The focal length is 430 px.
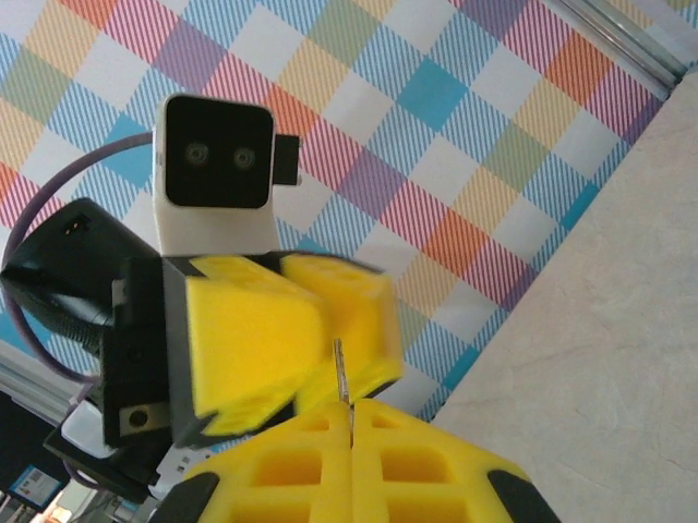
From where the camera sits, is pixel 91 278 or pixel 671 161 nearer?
pixel 91 278

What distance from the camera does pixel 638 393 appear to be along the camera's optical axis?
1.301ft

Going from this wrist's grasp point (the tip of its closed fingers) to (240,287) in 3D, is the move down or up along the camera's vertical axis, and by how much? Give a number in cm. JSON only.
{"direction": "up", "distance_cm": 2.9}

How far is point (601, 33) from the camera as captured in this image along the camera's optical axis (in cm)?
68.1

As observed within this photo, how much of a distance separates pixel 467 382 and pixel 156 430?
0.586 metres

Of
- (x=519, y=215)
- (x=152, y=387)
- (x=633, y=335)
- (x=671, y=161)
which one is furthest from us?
(x=519, y=215)

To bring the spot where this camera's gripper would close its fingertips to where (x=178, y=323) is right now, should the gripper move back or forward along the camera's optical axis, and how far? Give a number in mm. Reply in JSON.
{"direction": "forward", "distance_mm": 27}

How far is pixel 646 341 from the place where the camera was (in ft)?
1.385

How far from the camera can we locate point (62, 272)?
205 millimetres

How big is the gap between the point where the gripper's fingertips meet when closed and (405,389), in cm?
70.8

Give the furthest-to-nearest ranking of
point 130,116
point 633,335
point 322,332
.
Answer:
point 130,116
point 633,335
point 322,332

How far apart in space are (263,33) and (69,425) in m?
0.595

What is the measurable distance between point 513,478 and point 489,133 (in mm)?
725

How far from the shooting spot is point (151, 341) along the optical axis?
15.4 cm

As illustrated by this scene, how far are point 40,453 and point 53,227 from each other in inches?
32.11

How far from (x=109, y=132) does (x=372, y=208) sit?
43.8cm

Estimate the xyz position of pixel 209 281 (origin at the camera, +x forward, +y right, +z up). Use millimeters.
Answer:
(108, -34, -5)

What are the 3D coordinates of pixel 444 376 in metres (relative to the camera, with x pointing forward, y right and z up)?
(0.766, 0.180, -0.203)

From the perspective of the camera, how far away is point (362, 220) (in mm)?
718

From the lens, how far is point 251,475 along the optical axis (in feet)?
0.215

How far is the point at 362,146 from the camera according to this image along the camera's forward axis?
0.701 m

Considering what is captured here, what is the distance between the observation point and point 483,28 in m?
0.684

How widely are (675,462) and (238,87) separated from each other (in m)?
0.701

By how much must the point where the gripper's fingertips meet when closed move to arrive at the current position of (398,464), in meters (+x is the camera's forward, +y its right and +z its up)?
(-0.020, 0.008, 0.001)

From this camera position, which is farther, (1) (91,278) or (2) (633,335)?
(2) (633,335)

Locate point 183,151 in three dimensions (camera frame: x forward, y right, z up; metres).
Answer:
(0.163, -0.061, 0.042)

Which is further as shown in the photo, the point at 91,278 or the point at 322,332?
the point at 91,278
